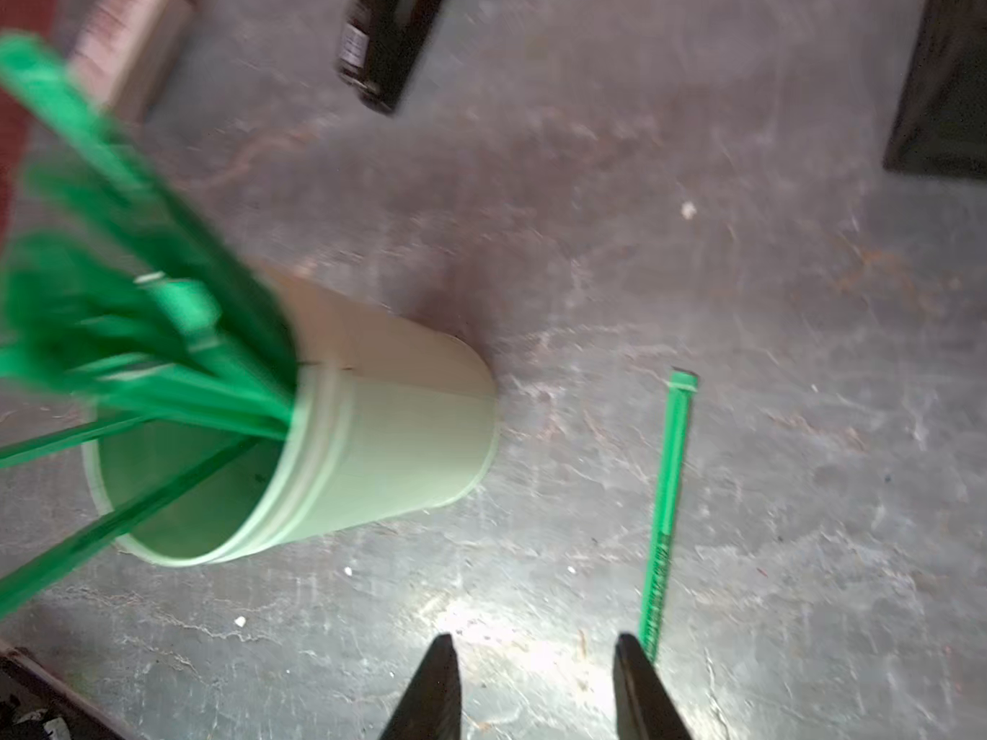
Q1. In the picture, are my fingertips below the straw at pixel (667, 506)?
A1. yes

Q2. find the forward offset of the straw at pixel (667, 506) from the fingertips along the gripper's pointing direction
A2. 146mm

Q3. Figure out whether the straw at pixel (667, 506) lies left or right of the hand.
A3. right

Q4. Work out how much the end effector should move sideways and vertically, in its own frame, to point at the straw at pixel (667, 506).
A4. 67mm right, 80mm down

